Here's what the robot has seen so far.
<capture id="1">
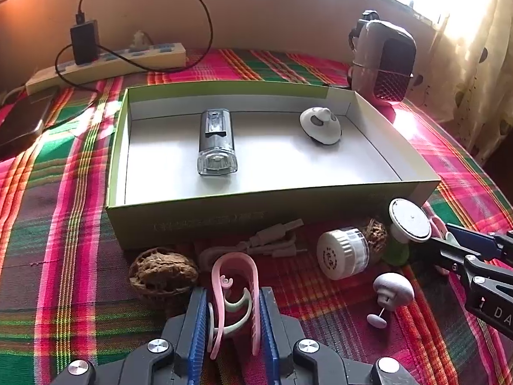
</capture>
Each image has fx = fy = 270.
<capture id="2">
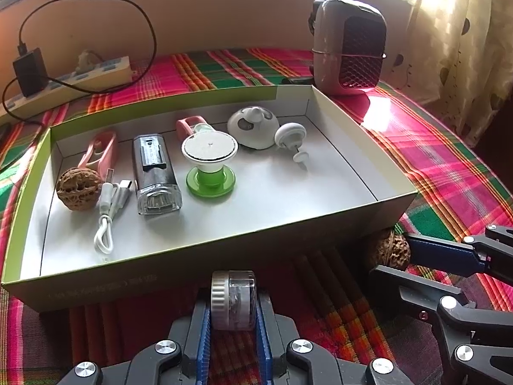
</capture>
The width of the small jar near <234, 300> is 1.9 cm.
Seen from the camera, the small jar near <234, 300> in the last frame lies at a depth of 10.3 cm.
